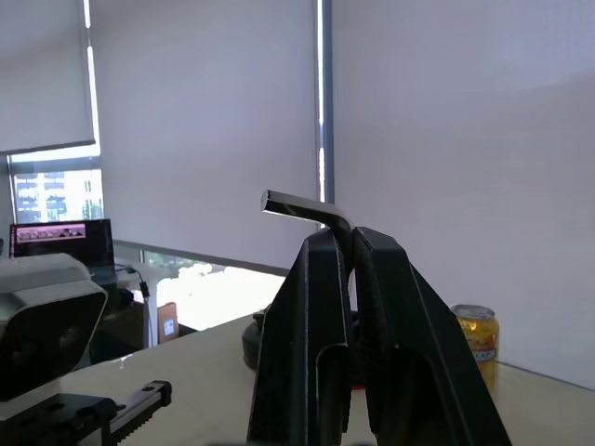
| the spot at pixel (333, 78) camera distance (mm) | 822 |
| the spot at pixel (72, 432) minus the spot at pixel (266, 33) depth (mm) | -730 |
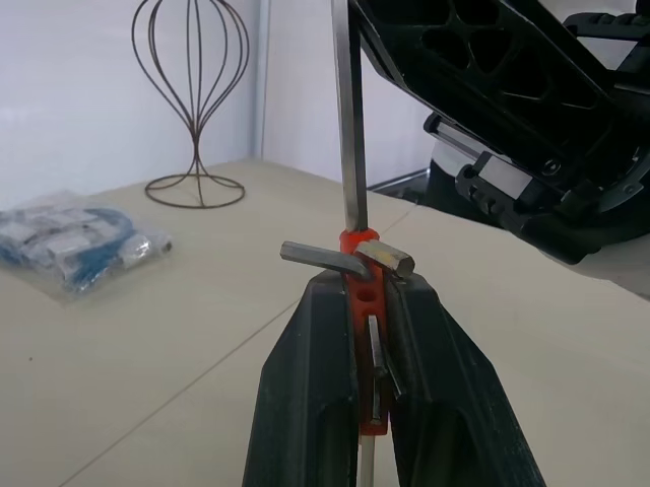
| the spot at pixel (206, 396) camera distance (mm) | 292 |
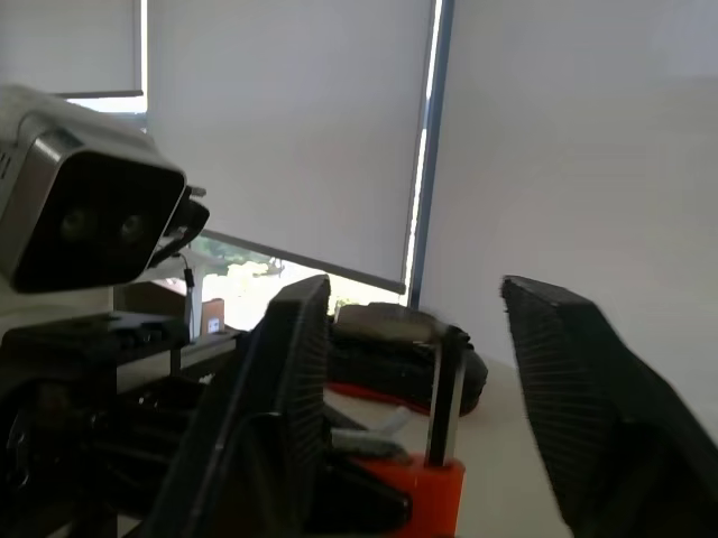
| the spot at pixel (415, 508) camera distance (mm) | 110 |
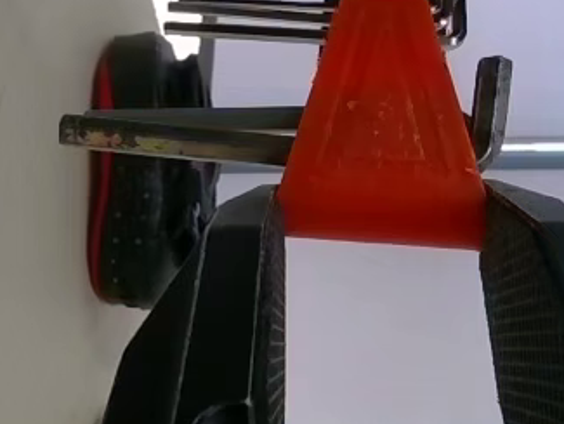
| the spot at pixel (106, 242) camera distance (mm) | 470 |
